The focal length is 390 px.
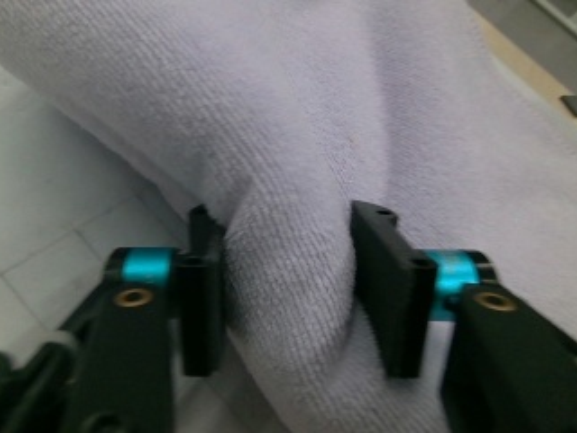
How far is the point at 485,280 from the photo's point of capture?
3.11 inches

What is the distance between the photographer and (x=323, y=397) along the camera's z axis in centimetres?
7.4

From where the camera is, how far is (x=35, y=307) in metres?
0.085

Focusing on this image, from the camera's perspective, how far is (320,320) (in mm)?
75

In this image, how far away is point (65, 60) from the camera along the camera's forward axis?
7.4 cm

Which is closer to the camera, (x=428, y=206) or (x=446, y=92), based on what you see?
(x=428, y=206)

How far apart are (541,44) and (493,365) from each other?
2751 mm

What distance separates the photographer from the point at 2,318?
8.1 cm

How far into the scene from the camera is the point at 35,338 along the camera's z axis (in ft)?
0.270

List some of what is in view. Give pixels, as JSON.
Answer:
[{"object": "towel", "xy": [320, 136]}]

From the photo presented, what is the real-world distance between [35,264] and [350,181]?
82 millimetres

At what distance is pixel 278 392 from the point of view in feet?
0.249

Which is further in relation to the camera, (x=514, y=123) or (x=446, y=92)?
(x=514, y=123)

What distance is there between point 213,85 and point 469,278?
6.2 centimetres

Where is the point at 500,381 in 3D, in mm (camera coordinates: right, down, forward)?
(28, 22, 56)

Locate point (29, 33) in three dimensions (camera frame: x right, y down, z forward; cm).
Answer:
(-5.2, -3.7, 7.3)

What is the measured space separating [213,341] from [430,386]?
1.72 inches

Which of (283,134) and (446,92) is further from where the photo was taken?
(446,92)
